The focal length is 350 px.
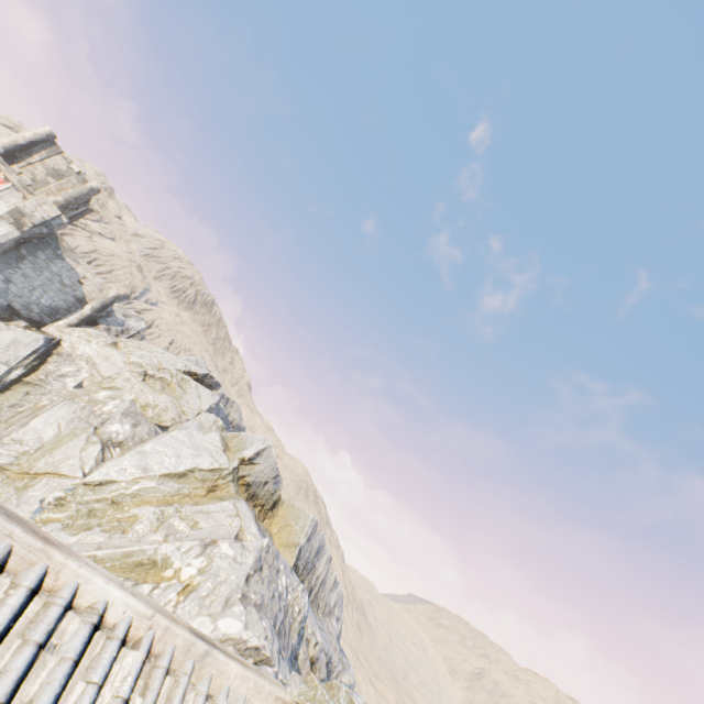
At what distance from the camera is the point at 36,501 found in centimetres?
1691

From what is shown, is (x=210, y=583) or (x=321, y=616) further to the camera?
(x=321, y=616)

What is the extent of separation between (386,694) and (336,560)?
983 inches

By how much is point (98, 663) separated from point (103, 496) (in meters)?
20.9

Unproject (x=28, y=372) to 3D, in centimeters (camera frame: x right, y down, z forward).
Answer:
(-2250, 141, 2445)

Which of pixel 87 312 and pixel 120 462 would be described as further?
pixel 87 312

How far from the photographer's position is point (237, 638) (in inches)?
447

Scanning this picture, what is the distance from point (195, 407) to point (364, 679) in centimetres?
4233

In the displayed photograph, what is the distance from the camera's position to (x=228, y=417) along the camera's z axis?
125 feet

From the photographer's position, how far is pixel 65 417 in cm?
2144

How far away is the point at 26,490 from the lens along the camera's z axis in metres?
17.4

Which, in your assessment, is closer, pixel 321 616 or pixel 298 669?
pixel 298 669

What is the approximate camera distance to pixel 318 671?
1938 cm

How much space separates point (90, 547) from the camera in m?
15.3

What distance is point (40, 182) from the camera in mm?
29297

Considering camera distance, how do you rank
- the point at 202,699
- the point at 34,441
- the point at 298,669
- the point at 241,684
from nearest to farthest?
the point at 202,699 < the point at 241,684 < the point at 298,669 < the point at 34,441

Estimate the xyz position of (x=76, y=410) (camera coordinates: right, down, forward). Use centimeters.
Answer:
(-1722, 368, 2200)

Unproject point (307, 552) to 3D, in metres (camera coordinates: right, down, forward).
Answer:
(-3.07, 13.84, 24.27)

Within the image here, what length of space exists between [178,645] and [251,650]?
12908 millimetres

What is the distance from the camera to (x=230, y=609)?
1202 centimetres

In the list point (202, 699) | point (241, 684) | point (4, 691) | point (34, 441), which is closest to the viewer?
point (4, 691)

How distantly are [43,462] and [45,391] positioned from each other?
799 centimetres

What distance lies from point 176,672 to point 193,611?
12229mm
